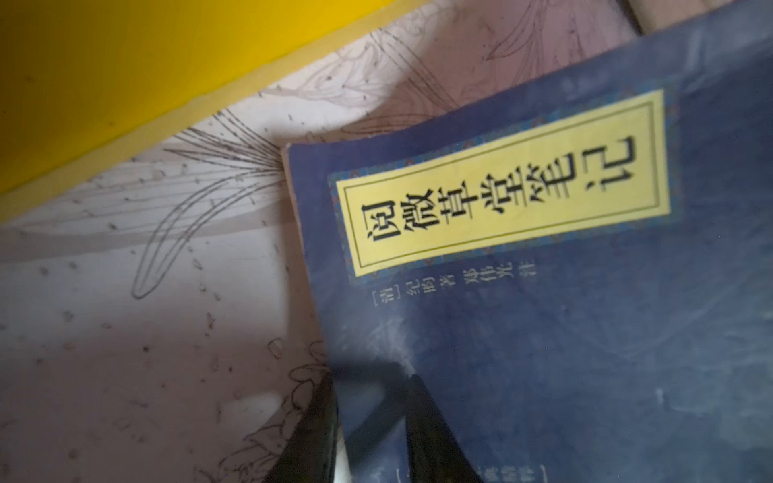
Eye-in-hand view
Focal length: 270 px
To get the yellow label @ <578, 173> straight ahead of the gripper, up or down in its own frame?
It's up.
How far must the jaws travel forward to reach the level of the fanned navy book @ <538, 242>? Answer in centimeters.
0.6 centimeters from the fingertips.
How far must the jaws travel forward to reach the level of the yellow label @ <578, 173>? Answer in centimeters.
0.8 centimeters from the fingertips.
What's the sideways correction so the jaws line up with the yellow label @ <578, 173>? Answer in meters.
0.055 meters right, more or less.
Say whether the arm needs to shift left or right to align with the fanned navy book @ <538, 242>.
My answer: right.
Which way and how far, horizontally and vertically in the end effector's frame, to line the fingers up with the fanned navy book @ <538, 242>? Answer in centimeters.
Shift 4.8 centimeters right and 5.2 centimeters up.
